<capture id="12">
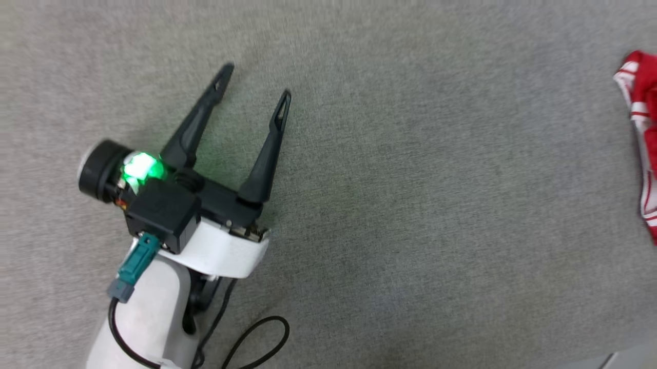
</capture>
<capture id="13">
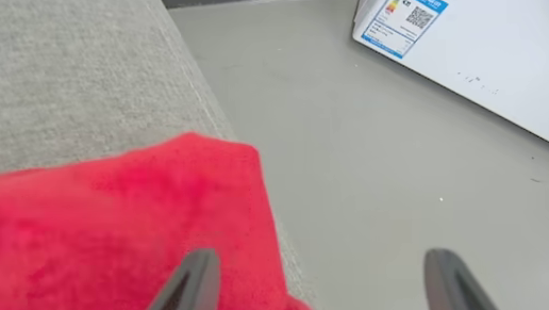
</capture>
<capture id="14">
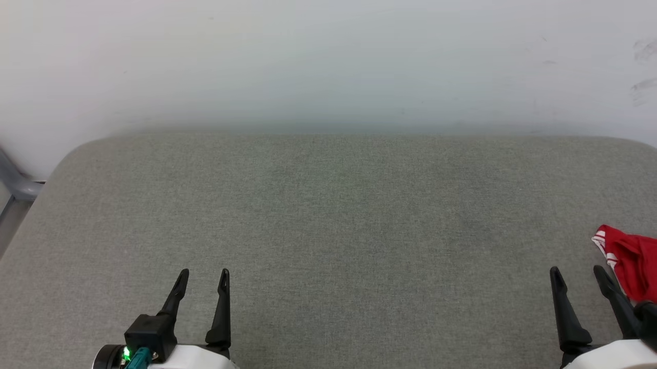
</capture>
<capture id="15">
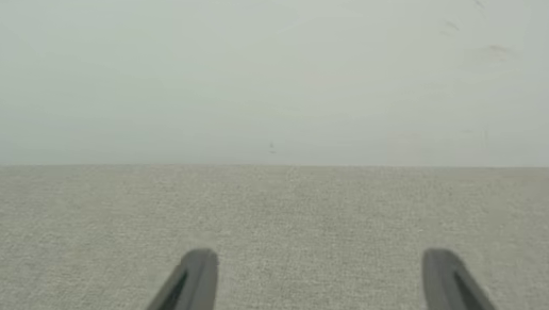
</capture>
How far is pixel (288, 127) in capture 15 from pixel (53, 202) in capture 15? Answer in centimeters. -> 30.4
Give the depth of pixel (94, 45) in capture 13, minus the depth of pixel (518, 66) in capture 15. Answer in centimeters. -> -41.5
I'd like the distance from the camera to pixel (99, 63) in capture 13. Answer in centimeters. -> 18.3
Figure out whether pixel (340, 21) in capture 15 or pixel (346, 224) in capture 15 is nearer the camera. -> pixel (346, 224) in capture 15
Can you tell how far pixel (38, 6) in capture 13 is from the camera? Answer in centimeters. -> 18.6
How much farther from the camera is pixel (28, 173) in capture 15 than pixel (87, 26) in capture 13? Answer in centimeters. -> 36.0
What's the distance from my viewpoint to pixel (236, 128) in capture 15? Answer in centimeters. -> 68.9
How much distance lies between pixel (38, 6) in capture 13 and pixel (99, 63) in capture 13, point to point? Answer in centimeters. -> 2.7
